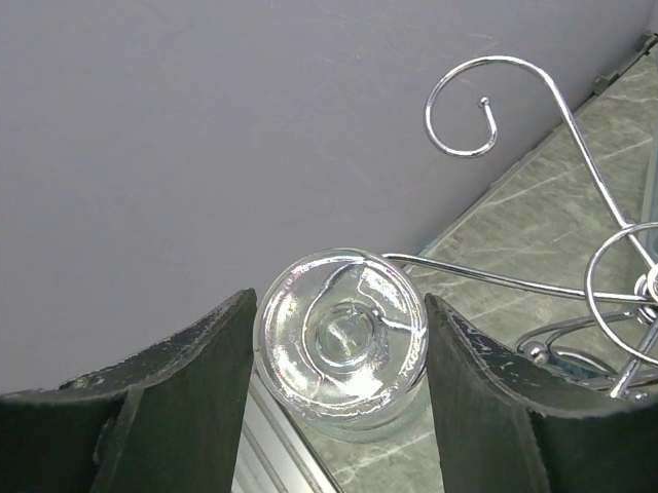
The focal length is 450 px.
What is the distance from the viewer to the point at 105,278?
32.2 cm

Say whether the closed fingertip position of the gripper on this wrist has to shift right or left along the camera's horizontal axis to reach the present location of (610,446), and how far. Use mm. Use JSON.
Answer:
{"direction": "right", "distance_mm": 21}

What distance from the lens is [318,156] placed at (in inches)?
14.54

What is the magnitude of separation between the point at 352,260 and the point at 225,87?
0.611 ft

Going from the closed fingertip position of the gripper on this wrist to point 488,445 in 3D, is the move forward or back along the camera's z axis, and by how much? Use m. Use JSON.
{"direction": "back", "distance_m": 0.082}

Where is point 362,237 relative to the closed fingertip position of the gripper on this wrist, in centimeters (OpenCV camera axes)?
(3.2, -2.8, 33.1)

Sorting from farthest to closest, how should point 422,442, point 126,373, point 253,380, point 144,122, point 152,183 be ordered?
point 253,380 → point 422,442 → point 152,183 → point 144,122 → point 126,373

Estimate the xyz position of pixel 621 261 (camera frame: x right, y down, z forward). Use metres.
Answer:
(0.317, 0.016, 0.454)

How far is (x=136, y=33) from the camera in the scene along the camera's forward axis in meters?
0.240

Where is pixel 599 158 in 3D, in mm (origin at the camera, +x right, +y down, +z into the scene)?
(334, -108, 520)

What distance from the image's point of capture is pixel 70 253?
0.295 m

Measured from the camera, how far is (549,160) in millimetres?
541

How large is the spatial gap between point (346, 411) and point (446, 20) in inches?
13.33

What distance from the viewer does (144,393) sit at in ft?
0.229

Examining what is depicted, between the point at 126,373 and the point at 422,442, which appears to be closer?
the point at 126,373

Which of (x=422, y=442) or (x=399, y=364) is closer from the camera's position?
(x=399, y=364)

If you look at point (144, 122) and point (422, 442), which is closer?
point (144, 122)

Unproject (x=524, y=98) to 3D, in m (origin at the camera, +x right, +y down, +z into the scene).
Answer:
(0.231, -0.175, 0.505)

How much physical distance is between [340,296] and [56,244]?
222 millimetres

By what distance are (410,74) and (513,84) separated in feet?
0.563

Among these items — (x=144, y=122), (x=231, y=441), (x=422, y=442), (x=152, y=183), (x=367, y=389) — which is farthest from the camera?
(x=422, y=442)

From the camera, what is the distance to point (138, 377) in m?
0.080

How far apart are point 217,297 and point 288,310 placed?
10.63 inches

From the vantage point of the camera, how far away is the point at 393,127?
399 millimetres

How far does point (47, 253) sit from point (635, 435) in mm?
320

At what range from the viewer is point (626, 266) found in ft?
1.476

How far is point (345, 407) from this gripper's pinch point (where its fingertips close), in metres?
0.034
